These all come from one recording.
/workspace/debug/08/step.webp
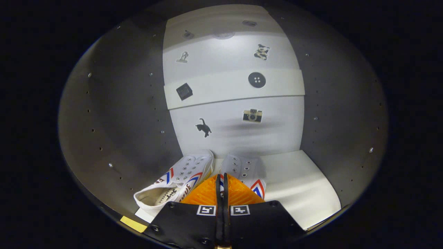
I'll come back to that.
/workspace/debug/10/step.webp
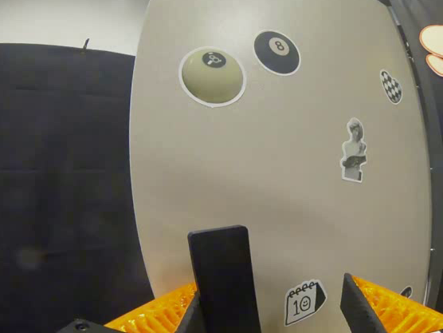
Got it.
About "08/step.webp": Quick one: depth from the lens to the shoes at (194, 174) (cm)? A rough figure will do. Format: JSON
{"estimate_cm": 18}

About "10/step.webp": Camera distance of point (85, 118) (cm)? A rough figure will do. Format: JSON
{"estimate_cm": 105}

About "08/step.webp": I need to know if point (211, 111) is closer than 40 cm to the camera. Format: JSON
{"estimate": true}

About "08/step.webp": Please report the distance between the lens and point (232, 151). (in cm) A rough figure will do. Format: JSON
{"estimate_cm": 28}

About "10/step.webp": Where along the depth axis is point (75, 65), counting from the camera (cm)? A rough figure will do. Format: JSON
{"estimate_cm": 104}

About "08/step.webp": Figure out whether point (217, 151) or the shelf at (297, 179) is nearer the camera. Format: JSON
{"estimate": "shelf at (297, 179)"}

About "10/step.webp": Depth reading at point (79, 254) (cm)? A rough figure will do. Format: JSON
{"estimate_cm": 90}

